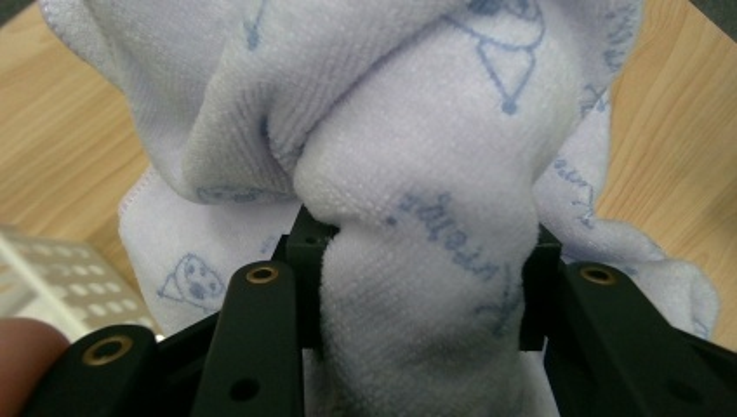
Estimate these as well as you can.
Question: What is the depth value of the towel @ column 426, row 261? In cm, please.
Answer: That's 6.7 cm.

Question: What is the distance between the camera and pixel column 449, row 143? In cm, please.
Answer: Its depth is about 6.5 cm.

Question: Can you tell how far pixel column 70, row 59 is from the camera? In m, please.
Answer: It's roughly 0.267 m from the lens.

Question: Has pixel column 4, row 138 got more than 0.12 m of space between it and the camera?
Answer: yep

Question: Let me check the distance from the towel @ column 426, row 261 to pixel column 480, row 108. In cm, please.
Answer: Somewhere around 2.8 cm.

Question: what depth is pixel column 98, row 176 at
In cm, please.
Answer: I'd estimate 25.8 cm.

